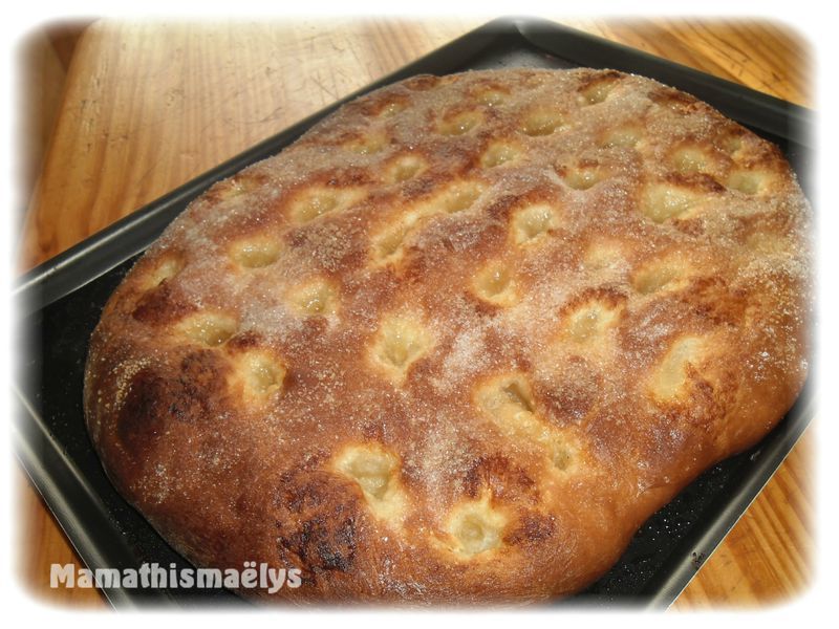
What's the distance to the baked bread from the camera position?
Approximately 58.5cm
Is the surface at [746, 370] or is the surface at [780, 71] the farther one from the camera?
The surface at [780, 71]
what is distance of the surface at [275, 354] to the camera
Approximately 58.9cm
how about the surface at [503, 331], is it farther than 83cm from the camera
No
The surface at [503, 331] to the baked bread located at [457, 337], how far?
Approximately 2.2cm
